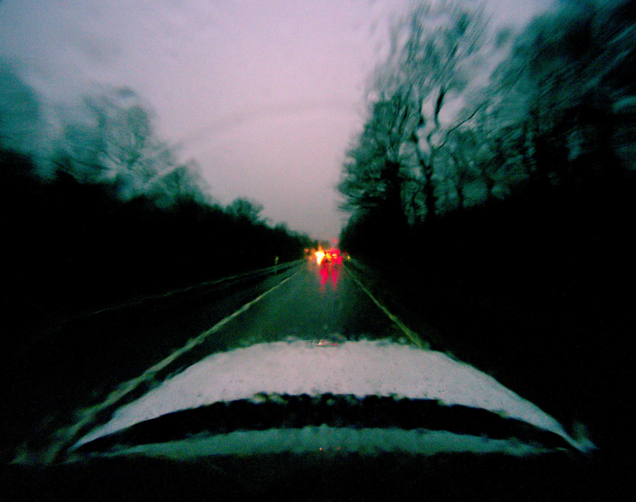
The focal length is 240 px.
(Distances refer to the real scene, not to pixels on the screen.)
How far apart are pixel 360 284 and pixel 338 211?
23242mm

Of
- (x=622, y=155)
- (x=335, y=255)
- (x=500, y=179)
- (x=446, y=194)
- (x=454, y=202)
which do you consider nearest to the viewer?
(x=622, y=155)

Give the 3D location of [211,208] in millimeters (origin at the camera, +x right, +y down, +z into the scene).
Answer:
(-14651, -5324, 31445)

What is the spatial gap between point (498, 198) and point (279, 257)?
2386 centimetres

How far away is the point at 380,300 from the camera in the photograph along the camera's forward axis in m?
7.24

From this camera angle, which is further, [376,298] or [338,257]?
[338,257]

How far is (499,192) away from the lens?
1255cm

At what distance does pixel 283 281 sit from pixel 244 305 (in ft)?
18.5

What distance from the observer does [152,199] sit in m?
18.5

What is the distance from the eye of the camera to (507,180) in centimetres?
1137

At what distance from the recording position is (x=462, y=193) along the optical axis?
12.9 meters

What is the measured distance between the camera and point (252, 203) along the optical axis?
128 feet

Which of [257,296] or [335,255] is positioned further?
[335,255]

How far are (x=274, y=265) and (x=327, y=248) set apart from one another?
28.8ft

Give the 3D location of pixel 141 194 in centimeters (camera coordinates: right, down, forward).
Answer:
(-1295, -390, 1705)

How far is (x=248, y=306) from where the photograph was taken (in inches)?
267

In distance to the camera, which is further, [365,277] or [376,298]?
[365,277]

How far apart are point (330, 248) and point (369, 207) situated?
10492mm

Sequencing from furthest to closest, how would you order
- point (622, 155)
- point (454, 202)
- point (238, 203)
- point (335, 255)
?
point (238, 203) > point (335, 255) > point (454, 202) > point (622, 155)

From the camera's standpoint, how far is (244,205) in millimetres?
39947

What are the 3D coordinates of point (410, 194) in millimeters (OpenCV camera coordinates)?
(7676, -4736, 20693)

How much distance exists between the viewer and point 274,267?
30.0 metres

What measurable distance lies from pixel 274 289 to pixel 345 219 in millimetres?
24352
